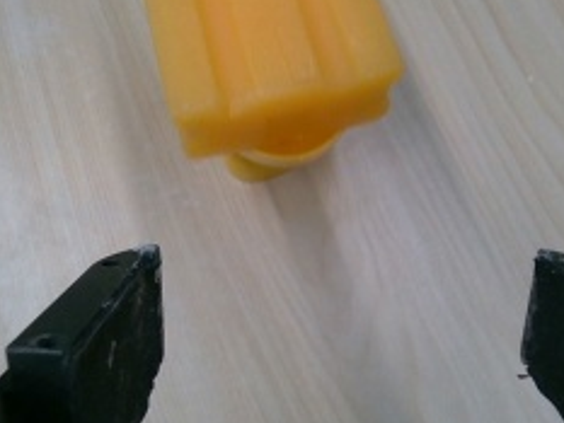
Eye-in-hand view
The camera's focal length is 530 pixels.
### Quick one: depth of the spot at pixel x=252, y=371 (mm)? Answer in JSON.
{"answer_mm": 209}

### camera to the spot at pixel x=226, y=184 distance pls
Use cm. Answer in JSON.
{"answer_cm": 24}

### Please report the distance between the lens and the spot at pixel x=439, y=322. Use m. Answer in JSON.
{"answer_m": 0.22}

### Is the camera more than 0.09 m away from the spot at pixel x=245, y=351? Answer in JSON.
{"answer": true}

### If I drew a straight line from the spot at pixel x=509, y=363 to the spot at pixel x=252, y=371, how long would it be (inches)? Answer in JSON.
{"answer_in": 4}

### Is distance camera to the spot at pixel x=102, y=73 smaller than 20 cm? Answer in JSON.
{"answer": false}

